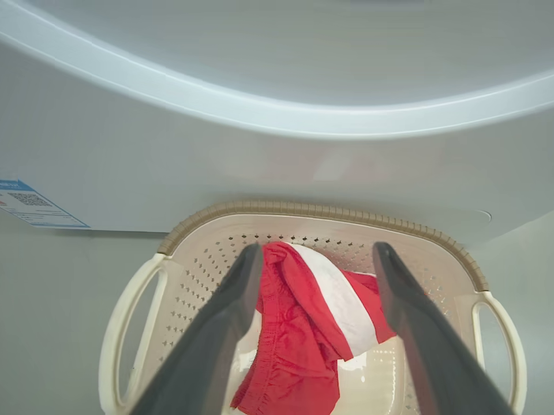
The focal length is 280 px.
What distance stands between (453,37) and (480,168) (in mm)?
120

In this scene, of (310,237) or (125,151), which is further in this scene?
(310,237)

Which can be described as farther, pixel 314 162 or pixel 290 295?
pixel 290 295

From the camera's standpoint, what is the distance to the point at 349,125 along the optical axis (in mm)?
172

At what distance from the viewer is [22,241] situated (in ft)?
1.15

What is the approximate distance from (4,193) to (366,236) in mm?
319

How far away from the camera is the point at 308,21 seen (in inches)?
5.09

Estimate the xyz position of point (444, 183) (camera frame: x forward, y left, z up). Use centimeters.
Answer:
(22.9, -14.5, 2.0)

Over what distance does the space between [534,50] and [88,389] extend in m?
0.44

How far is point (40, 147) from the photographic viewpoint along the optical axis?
7.77 inches

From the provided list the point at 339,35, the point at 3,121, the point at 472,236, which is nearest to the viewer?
the point at 339,35

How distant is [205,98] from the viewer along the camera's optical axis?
165 mm

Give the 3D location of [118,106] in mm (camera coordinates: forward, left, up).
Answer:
(162, 85, 55)

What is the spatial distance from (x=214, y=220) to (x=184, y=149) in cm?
6.7

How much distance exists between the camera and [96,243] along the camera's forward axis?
35.1 cm

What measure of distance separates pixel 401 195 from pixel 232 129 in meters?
0.16

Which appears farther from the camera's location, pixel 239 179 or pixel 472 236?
pixel 472 236

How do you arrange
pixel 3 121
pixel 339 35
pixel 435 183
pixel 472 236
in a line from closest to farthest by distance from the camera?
pixel 339 35, pixel 3 121, pixel 435 183, pixel 472 236

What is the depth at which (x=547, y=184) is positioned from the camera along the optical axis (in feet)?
0.73

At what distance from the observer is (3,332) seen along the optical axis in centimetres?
30.7

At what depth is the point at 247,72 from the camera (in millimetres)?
156

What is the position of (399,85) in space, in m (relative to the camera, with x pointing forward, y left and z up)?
(0.155, -0.071, 0.071)

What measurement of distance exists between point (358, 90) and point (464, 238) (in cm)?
30.0
